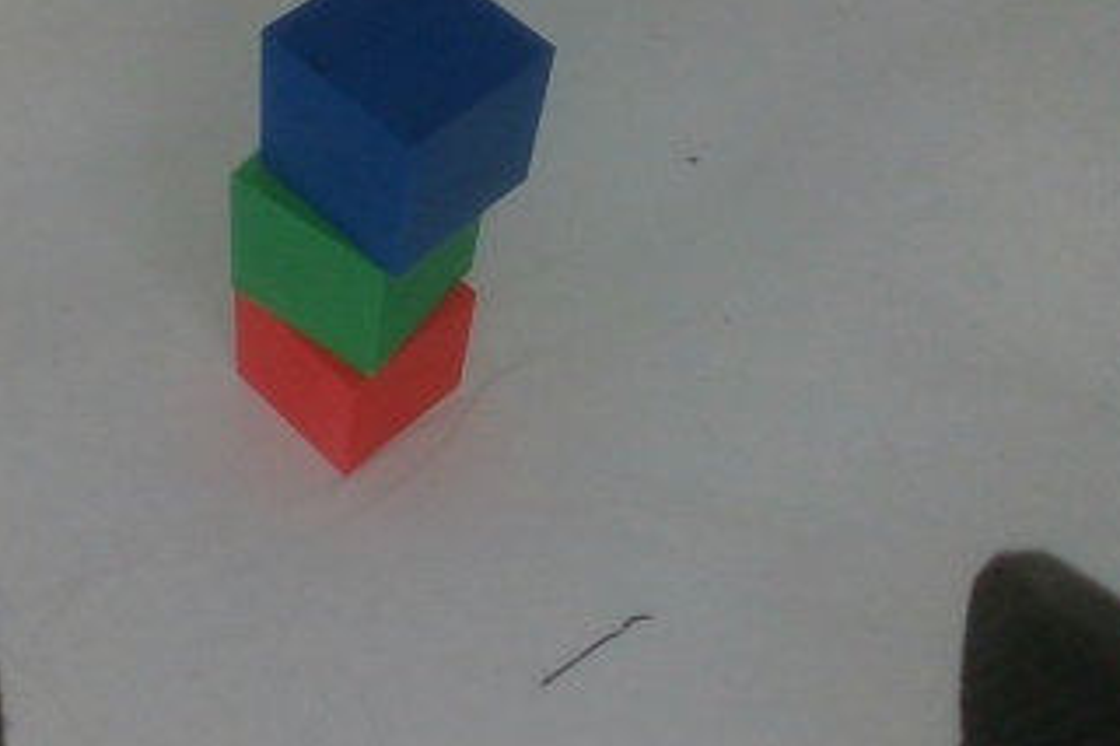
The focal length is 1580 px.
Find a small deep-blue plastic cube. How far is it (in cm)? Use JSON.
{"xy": [400, 99], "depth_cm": 37.3}
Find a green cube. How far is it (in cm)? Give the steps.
Location: (355, 306)
Edge pixels: (231, 241), (439, 303)
Size in pixels = sqrt((439 - 231)^2 + (303 - 241)^2) = 217 px
Real size ≈ 6.0 cm
Depth = focal length * real size / size in pixels = 1580 * 6.0 / 217 = 43.7 cm
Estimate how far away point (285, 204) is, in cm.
41.1
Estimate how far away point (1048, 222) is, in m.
0.56
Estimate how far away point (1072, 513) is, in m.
0.49
